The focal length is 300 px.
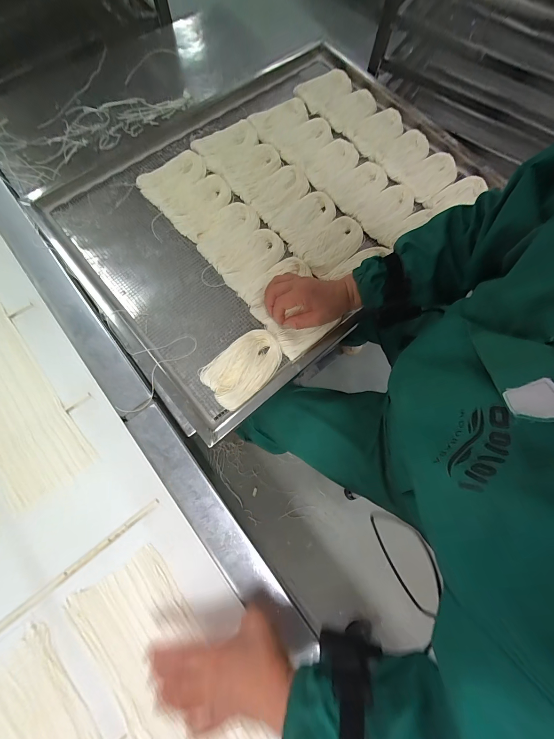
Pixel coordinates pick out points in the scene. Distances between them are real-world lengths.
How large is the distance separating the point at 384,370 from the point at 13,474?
1.134 m

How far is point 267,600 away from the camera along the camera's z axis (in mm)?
418

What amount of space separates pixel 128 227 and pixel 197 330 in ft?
0.864

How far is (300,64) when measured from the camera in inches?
30.86

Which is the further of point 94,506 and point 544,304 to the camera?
point 94,506

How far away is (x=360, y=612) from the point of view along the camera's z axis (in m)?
0.984

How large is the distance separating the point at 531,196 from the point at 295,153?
0.533 meters

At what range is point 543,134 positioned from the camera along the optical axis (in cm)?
159.1

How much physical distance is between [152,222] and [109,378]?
0.327 metres

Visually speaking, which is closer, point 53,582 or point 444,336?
point 444,336

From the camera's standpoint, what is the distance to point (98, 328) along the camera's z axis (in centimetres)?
51.3

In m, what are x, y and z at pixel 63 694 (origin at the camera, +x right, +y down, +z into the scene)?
(-0.275, 0.418, 0.383)

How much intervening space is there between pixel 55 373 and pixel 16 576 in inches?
11.26

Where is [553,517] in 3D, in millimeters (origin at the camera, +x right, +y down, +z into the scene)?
(154, 82, 166)

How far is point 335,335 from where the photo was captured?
1.717ft

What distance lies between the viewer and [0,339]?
493 millimetres

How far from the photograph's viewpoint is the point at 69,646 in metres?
0.394

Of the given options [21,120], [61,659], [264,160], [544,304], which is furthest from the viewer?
[21,120]

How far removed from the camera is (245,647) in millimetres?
338

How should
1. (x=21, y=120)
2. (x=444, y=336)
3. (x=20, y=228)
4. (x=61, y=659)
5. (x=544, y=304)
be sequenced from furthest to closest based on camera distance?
(x=21, y=120), (x=20, y=228), (x=61, y=659), (x=444, y=336), (x=544, y=304)

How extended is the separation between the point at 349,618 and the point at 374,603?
0.322 feet

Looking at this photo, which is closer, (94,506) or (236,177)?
(94,506)

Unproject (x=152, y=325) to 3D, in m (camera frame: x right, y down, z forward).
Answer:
(-0.228, -0.080, 0.542)
